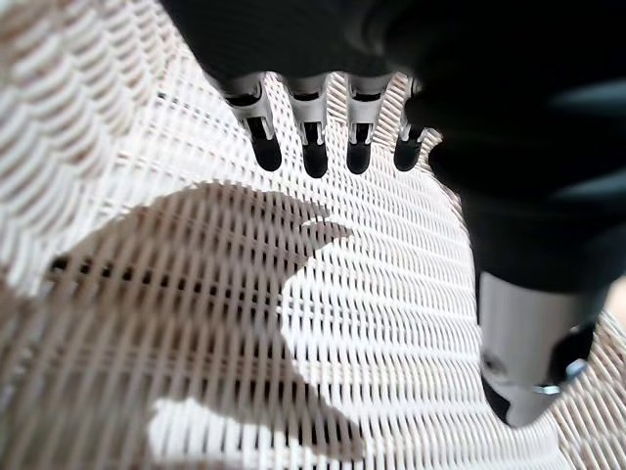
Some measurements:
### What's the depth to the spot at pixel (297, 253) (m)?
The spot at pixel (297, 253) sits about 0.157 meters away.

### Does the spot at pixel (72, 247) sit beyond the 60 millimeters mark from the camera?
yes

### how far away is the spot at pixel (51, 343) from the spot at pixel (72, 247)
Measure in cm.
Around 3.1 centimeters.

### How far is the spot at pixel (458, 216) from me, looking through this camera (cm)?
Estimated at 29.5 centimeters.

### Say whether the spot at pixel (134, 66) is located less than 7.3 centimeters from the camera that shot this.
no

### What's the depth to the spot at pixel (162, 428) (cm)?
About 8.8 centimeters from the camera.

